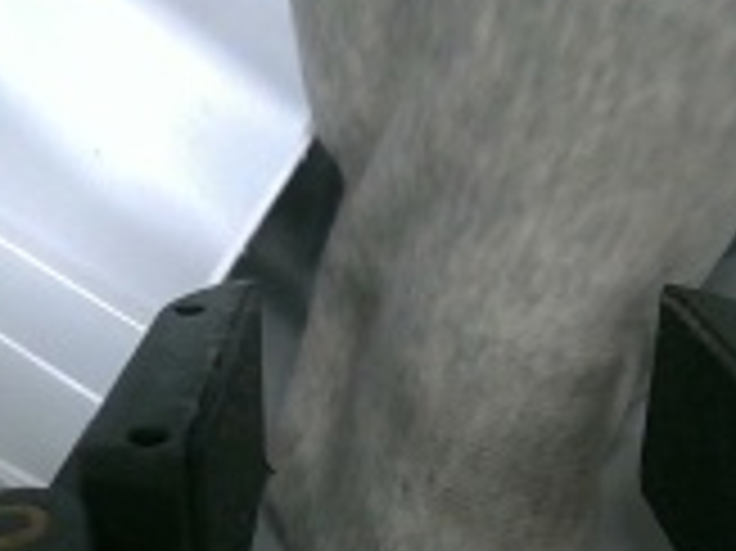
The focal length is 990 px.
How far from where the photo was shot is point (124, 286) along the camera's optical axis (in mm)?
166

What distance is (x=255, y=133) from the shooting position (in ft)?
0.55

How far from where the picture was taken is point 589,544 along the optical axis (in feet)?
0.32

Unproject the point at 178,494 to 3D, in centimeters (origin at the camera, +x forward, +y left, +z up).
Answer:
(6.8, 1.3, -1.5)

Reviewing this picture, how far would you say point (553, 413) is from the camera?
0.300ft

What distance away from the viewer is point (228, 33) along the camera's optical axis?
0.17m

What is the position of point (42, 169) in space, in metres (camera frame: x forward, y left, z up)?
(0.165, 0.054, 0.018)

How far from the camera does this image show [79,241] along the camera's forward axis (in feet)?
0.54

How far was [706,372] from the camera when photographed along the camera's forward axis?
83mm

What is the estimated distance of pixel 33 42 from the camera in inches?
6.46

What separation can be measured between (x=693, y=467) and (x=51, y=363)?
4.61 inches

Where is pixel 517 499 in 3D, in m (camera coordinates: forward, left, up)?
(0.101, -0.015, -0.023)

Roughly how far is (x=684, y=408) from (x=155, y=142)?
10.7 centimetres

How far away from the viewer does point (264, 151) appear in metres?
0.17
